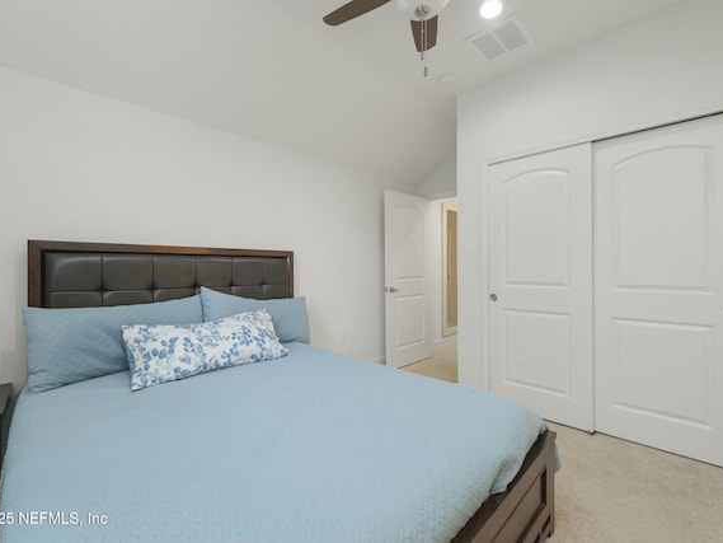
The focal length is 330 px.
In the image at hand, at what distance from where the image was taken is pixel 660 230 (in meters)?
1.96

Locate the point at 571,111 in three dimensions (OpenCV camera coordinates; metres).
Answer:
(1.47, -1.12, 2.27)

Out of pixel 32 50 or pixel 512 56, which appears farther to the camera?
pixel 512 56

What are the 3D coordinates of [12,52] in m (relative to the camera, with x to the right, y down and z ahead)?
(-1.79, -1.12, 1.77)

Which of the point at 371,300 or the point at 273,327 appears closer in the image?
the point at 273,327

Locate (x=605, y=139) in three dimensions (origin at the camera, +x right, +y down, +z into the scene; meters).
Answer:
(1.64, -0.89, 2.16)

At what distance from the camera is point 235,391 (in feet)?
4.82

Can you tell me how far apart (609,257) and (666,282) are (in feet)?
1.08

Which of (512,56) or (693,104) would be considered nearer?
(693,104)

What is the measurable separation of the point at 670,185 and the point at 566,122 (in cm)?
77

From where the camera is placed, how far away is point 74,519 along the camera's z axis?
76 cm

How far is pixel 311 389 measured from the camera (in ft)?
4.85

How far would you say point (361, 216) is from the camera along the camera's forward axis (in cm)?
361

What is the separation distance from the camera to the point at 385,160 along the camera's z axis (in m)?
3.59

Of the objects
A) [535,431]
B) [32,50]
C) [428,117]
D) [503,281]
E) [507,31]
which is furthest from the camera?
[428,117]

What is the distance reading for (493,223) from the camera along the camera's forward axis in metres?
2.67

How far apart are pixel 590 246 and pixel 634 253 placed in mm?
246

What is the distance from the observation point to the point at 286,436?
1.07 metres

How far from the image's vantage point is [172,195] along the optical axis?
235cm

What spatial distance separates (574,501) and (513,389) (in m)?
1.05

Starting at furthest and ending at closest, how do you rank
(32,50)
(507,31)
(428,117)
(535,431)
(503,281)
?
(428,117)
(503,281)
(507,31)
(32,50)
(535,431)

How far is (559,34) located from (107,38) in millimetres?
2720

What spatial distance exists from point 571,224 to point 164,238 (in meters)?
2.83
